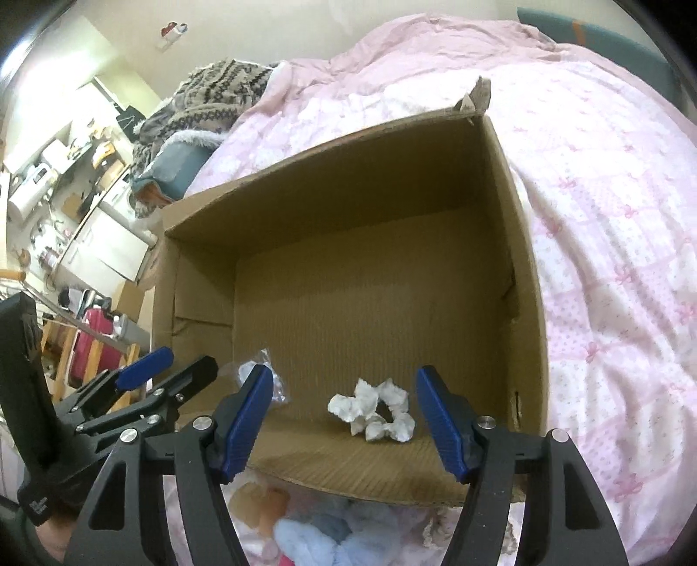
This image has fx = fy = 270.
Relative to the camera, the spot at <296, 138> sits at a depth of 21.0 in.
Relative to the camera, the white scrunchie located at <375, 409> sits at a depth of 6.9 in.
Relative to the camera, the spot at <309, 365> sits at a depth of 9.3 in.
